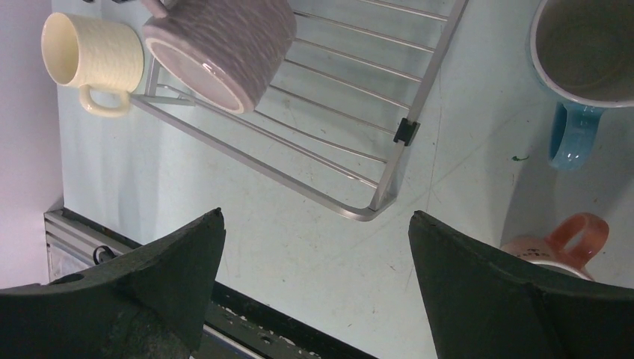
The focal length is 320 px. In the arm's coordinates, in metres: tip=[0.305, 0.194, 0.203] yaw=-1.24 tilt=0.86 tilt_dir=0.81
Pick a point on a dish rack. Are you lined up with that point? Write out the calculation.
Dish rack: at (386, 185)
Where the gripper would land, going straight down: (391, 179)
Gap right in the image ≈ -0.004 m
Gap up in the image ≈ -0.005 m
Image right, in the arm's axes = (cos(yaw), sin(yaw)) = (cos(-1.24), sin(-1.24)) = (0.325, -0.946)
Image up, in the arm's axes = (-sin(yaw), cos(yaw)) = (0.946, 0.325)
Move = gap right × image right + gap up × image up = -0.004 × (0.325, -0.946) + (-0.005) × (0.946, 0.325) = (-0.006, 0.002) m
Goal = tip + move = (0.305, 0.194) + (-0.006, 0.002) = (0.299, 0.196) m
Distance to move = √((-0.006)² + 0.002²) = 0.006 m
Lined up (within 0.02 m)? 0.006 < 0.02, so yes
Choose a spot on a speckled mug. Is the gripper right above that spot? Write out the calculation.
Speckled mug: at (218, 41)
Where the gripper would land, going straight down: (391, 179)
Gap right in the image ≈ -0.103 m
Gap up in the image ≈ 0.100 m
Image right, in the arm's axes = (cos(yaw), sin(yaw)) = (cos(-1.24), sin(-1.24)) = (0.325, -0.946)
Image up, in the arm's axes = (-sin(yaw), cos(yaw)) = (0.946, 0.325)
Move = gap right × image right + gap up × image up = -0.103 × (0.325, -0.946) + 0.100 × (0.946, 0.325) = (0.061, 0.130) m
Goal = tip + move = (0.305, 0.194) + (0.061, 0.130) = (0.366, 0.324) m
Distance to move = √(0.061² + 0.130²) = 0.144 m
Lined up (within 0.02 m)? 0.144 ≥ 0.02, so no
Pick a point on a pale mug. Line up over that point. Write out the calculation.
Pale mug: at (91, 46)
Where the gripper would land, going straight down: (391, 179)
Gap right in the image ≈ -0.385 m
Gap up in the image ≈ 0.143 m
Image right, in the arm's axes = (cos(yaw), sin(yaw)) = (cos(-1.24), sin(-1.24)) = (0.325, -0.946)
Image up, in the arm's axes = (-sin(yaw), cos(yaw)) = (0.946, 0.325)
Move = gap right × image right + gap up × image up = -0.385 × (0.325, -0.946) + 0.143 × (0.946, 0.325) = (0.010, 0.411) m
Goal = tip + move = (0.305, 0.194) + (0.010, 0.411) = (0.315, 0.605) m
Distance to move = √(0.010² + 0.411²) = 0.411 m
Lined up before the move (within 0.02 m)? 0.411 ≥ 0.02, so no
